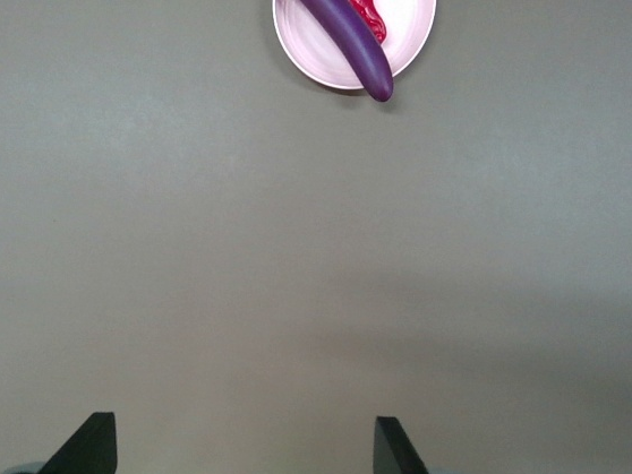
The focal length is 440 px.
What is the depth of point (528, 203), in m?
0.595
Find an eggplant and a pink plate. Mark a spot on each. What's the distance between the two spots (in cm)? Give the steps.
Eggplant: pixel (349, 39), depth ≈ 51.2 cm
Pink plate: pixel (411, 34), depth ≈ 54.1 cm
Difference across the image ≈ 8.6 cm
Depth difference = 54.1 - 51.2 = 2.9 cm
Total distance = sqrt(difference across the image^2 + depth difference^2) = sqrt(8.6^2 + 2.9^2) = 9.1 cm
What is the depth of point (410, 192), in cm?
59.8
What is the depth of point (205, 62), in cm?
57.6
